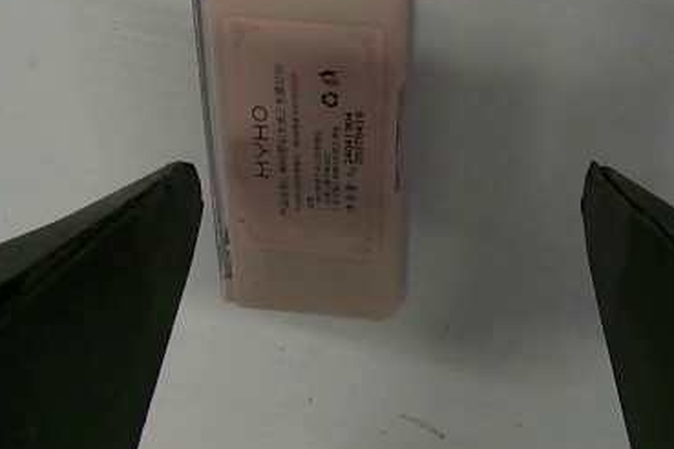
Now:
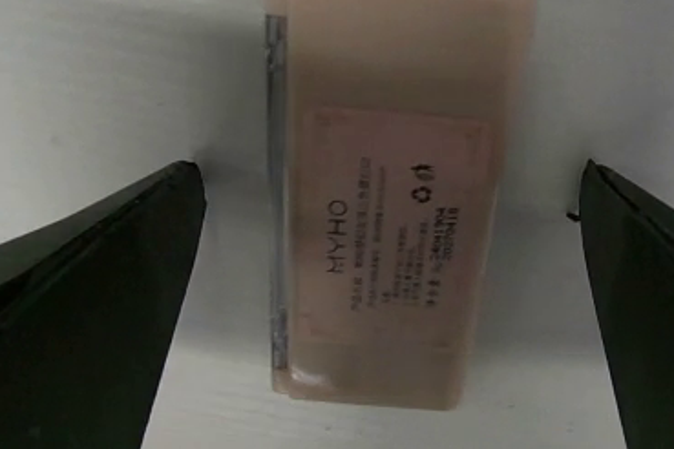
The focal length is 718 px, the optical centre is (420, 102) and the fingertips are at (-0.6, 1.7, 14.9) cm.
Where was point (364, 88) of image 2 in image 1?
[271, 0]
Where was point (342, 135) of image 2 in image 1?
[256, 44]
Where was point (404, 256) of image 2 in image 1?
[321, 160]
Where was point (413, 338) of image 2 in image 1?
[339, 244]
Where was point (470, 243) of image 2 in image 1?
[377, 147]
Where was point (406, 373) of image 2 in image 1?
[336, 279]
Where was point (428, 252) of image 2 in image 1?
[342, 157]
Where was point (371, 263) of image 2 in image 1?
[294, 168]
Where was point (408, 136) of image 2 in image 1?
[312, 43]
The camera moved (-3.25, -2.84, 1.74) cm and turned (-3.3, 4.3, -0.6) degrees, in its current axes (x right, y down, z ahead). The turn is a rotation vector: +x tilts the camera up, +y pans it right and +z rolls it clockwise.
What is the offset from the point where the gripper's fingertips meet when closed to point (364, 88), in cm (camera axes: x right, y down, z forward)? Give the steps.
Same point in image 1: (271, 0)
Lens distortion: small
With the camera's turn undone = (271, 0) rotated by (3.3, -4.3, 0.6) degrees = (213, -47)
Disparity in x = 213 - 364 = -151 px
Pixels from centre = 213 - 420 = -207 px
Depth = (focal length × move right - pixels from centre × move ahead) / disparity = (718 × (-3.25) - (-207) × 1.74) / (-151) = (-2333.5 - (-360.18)) / (-151) = -1973.32 / (-151) = 13.1 cm
Right of the camera = (x - centre x) × depth / focal length = (364 - 420) × 13.1 / 718 = -1.0 cm
Down from the camera = (y - centre y) × depth / focal length = (88 - 102) × 13.1 / 718 = -0.3 cm
Offset = (right, down, depth) - fingertips = (-1.0, -0.3, 13.1) - (-0.6, 1.7, 14.9) = (-0.4, -2.0, -1.8) cm
Would closing now pinch that exact spot? no
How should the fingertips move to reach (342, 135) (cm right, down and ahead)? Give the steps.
Same point in image 1: (256, 44)
Lens distortion: small
With the camera's turn undone = (256, 44) rotated by (3.3, -4.3, 0.6) degrees = (198, -2)
Disparity in x = 198 - 342 = -144 px
Pixels from centre = 198 - 420 = -222 px
Depth = (focal length × move right - pixels from centre × move ahead) / disparity = (718 × (-3.25) - (-222) × 1.74) / (-144) = (-2333.5 - (-386.28)) / (-144) = -1947.22 / (-144) = 13.5 cm
Right of the camera = (x - centre x) × depth / focal length = (342 - 420) × 13.5 / 718 = -1.5 cm
Down from the camera = (y - centre y) × depth / focal length = (135 - 102) × 13.5 / 718 = 0.6 cm
Offset = (right, down, depth) - fingertips = (-1.5, 0.6, 13.5) - (-0.6, 1.7, 14.9) = (-0.9, -1.1, -1.4) cm
Would closing now pinch that exact spot? maybe
